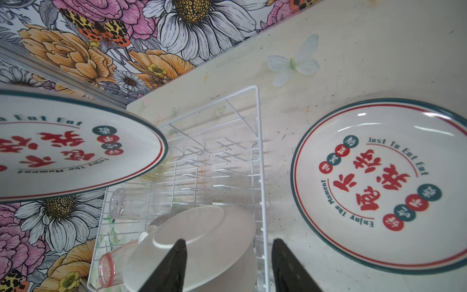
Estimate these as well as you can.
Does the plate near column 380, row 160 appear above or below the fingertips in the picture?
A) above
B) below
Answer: A
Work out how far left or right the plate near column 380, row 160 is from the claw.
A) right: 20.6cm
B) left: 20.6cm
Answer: A
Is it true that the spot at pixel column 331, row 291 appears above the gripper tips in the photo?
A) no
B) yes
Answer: A
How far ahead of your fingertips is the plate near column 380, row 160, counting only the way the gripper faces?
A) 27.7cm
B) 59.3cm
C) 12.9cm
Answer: C
